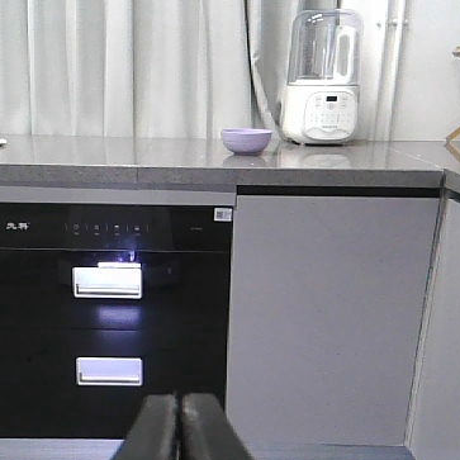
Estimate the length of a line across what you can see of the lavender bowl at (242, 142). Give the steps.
Physical size: about 11.4 cm
Endpoints: (223, 142), (269, 142)
Size in pixels = 269 - 223 = 46 px
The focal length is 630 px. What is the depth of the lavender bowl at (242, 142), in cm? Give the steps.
Depth = focal length * physical size / size in pixels = 630 * 11.4 / 46 = 156.1 cm
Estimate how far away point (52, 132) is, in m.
2.003
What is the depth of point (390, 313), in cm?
153.1
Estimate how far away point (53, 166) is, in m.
1.398
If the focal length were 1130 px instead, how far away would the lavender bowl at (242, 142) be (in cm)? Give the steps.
Depth = focal length * physical size / size in pixels = 1130 * 11.4 / 46 = 280.0 cm
